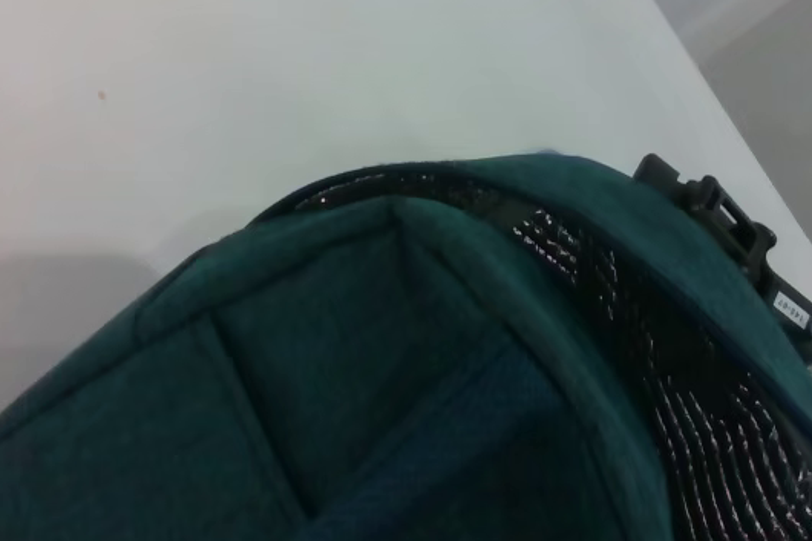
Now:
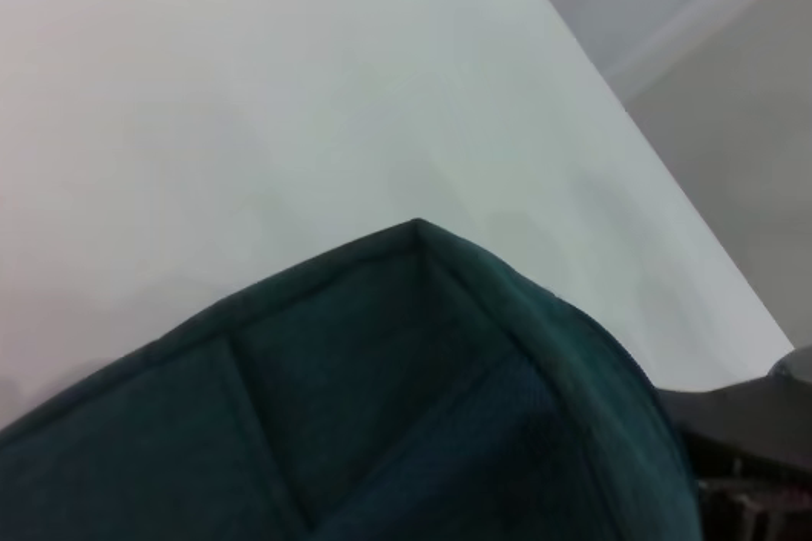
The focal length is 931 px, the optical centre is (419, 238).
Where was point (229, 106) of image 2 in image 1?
[319, 31]
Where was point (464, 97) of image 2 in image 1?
[541, 42]
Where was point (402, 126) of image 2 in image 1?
[480, 65]
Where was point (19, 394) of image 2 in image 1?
[131, 279]
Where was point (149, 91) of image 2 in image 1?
[246, 10]
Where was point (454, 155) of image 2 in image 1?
[529, 97]
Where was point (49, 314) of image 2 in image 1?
[157, 209]
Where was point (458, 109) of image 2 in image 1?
[534, 53]
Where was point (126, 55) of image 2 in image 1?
out of view
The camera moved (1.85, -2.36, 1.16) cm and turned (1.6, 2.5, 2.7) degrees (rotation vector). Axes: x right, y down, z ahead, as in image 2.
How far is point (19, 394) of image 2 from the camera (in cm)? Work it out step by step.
In image 1: (131, 279)
Lens distortion: small
Corrected for the turn = (131, 279) rotated by (-1.6, -2.5, -2.7) degrees = (88, 321)
Disparity in y = 321 - 394 = -73 px
Pixels from centre = 321 - 238 = 83 px
Depth = (focal length * move down - pixels from centre * move ahead) / disparity = (931 * (-2.36) - 83 * 1.16) / (-73) = (-2197.16 - 96.28) / (-73) = -2293.44 / (-73) = 31.4 cm
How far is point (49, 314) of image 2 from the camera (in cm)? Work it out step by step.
In image 1: (157, 209)
Lens distortion: small
Corrected for the turn = (157, 209) rotated by (-1.6, -2.5, -2.7) degrees = (112, 248)
Disparity in y = 248 - 314 = -66 px
Pixels from centre = 248 - 238 = 10 px
Depth = (focal length * move down - pixels from centre * move ahead) / disparity = (931 * (-2.36) - 10 * 1.16) / (-66) = (-2197.16 - 11.6) / (-66) = -2208.76 / (-66) = 33.5 cm
